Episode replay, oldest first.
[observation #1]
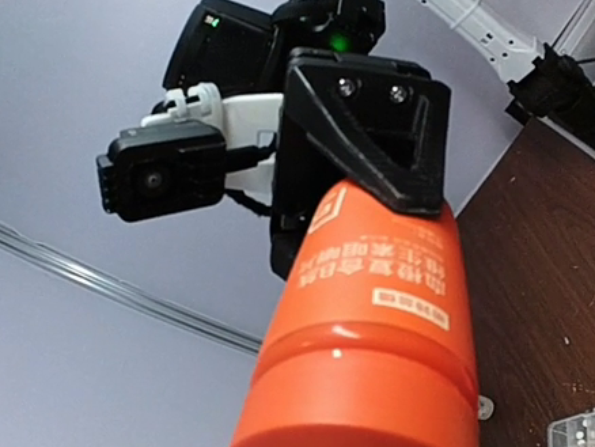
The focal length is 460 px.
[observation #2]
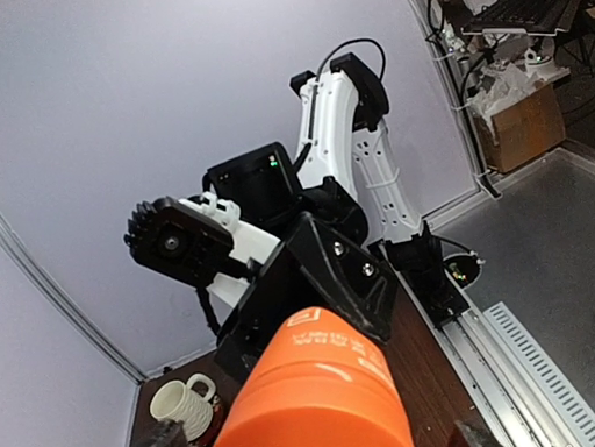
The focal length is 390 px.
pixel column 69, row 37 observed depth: 62.0 cm
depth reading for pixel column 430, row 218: 86.6 cm
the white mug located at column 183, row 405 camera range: 64.2 cm
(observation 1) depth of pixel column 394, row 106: 16.9 cm
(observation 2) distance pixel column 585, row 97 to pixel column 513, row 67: 245.7 cm
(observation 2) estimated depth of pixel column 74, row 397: 72.2 cm
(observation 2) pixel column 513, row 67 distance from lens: 73.3 cm
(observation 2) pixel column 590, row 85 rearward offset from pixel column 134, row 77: 176.7 cm
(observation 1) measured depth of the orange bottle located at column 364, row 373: 7.7 cm
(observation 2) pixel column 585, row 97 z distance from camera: 234.5 cm
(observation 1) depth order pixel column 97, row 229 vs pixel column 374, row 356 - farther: Pixel column 97, row 229
